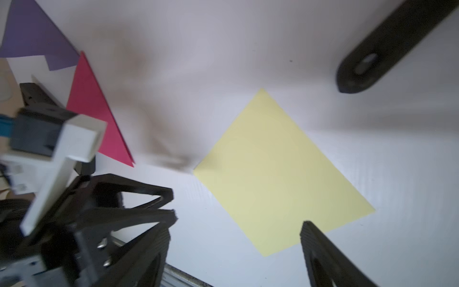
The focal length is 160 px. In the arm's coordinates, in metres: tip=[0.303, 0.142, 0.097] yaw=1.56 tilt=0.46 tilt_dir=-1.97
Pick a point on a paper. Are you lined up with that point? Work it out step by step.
Paper: at (266, 172)
Spot straight below the gripper: (268, 168)
Offset right in the picture ≈ -0.001 m
Offset up in the picture ≈ -0.005 m
Picture right, in the arm's axes = (cos(yaw), sin(yaw)) = (cos(1.56), sin(1.56)) = (0.011, 1.000)
Picture up, in the arm's axes = (-sin(yaw), cos(yaw)) = (-1.000, 0.011)
Move = offset right × picture right + offset up × picture up = -0.001 × (0.011, 1.000) + (-0.005) × (-1.000, 0.011) = (0.005, -0.001) m
New position = tip + move = (0.303, 0.142) + (0.005, -0.001) = (0.308, 0.141) m
Distance to move = √(0.005² + (-0.001)²) = 0.005 m
Lined up (within 0.02 m)? 0.005 < 0.02, so yes
